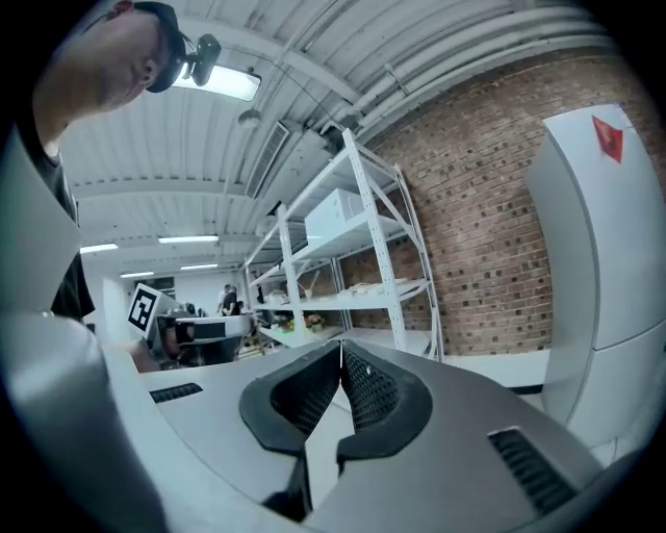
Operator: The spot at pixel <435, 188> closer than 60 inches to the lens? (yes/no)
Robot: Yes.
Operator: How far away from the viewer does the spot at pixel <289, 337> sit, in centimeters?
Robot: 173.5 centimeters.
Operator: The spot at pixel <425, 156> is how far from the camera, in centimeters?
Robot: 105.2 centimeters.
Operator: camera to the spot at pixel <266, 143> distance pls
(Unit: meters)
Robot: 1.306 meters.
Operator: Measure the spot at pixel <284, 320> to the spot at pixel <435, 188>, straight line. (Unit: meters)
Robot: 2.564 meters.
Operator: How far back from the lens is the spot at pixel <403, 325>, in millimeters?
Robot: 659 millimeters.
